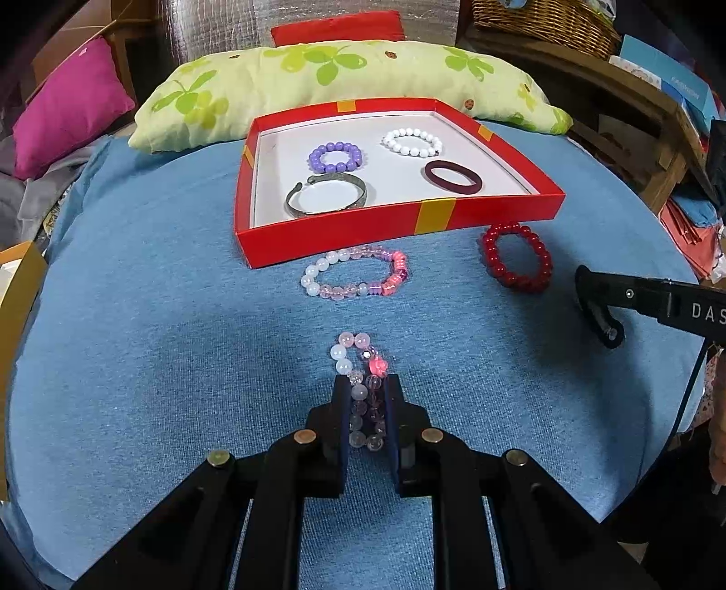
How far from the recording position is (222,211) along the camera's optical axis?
8.23 inches

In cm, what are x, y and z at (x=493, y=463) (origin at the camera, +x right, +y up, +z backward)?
(4.0, -4.7, -7.0)

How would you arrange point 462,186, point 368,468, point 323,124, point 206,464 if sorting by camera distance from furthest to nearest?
point 323,124 > point 462,186 > point 368,468 > point 206,464

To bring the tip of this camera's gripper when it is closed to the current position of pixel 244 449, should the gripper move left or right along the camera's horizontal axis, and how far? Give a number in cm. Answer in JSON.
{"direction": "left", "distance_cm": 5.6}

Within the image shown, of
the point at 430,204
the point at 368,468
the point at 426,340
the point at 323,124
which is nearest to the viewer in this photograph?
the point at 368,468

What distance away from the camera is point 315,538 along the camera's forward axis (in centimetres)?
9.2

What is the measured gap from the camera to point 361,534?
0.309ft

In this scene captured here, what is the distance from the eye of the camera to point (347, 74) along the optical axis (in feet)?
0.929

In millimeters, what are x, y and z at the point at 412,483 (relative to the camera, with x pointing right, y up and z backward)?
(14, -48, -66)

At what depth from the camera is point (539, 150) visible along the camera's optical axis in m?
0.316

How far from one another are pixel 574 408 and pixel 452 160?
248 mm

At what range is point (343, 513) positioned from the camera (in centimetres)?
9.9

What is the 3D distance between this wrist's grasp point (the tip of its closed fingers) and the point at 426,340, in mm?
41

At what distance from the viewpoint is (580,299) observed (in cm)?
14.3

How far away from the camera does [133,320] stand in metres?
0.148

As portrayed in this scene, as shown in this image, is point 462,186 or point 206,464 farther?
point 462,186

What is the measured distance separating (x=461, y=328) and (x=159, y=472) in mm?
184

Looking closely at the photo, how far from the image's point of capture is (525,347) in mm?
138

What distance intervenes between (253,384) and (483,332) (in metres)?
0.125

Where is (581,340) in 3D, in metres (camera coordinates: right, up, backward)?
(0.141, -0.018, -0.139)

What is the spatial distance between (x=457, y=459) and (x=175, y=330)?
0.165 m

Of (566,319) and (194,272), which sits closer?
(566,319)

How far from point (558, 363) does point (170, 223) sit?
324 millimetres

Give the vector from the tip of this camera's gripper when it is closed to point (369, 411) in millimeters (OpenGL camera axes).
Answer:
(3, -11, 8)

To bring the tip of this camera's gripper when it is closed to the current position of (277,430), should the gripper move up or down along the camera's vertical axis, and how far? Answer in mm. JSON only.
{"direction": "down", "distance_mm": 21}

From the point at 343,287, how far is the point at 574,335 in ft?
0.495

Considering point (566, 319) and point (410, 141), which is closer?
point (566, 319)
